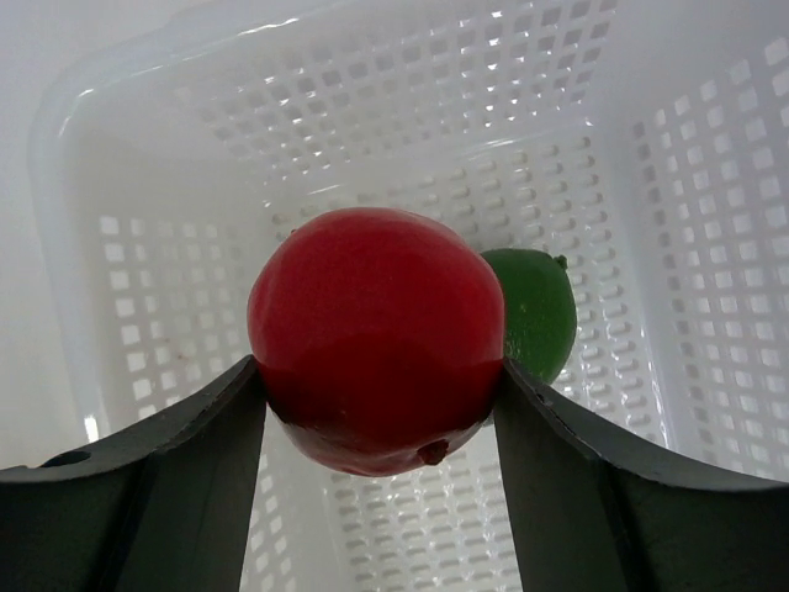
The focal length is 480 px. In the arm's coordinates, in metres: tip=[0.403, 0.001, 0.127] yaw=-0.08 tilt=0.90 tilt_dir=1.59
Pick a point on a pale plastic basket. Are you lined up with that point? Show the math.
Pale plastic basket: at (609, 135)
Where the gripper would land, going straight down: (382, 365)
Gap right in the picture ≈ 0.099 m
Gap up in the picture ≈ 0.103 m
Picture right, in the arm's axes = (cos(yaw), sin(yaw)) = (cos(-0.08), sin(-0.08)) = (0.997, -0.080)
Picture up, in the arm's axes = (-sin(yaw), cos(yaw)) = (0.080, 0.997)
Move = gap right * picture right + gap up * picture up = 0.099 * (0.997, -0.080) + 0.103 * (0.080, 0.997) = (0.107, 0.095) m
New position = tip + move = (0.403, 0.001) + (0.107, 0.095) = (0.510, 0.096) m
Distance to move = sqrt(0.107^2 + 0.095^2) = 0.143 m
Lined up (within 0.02 m)? 0.143 >= 0.02, so no
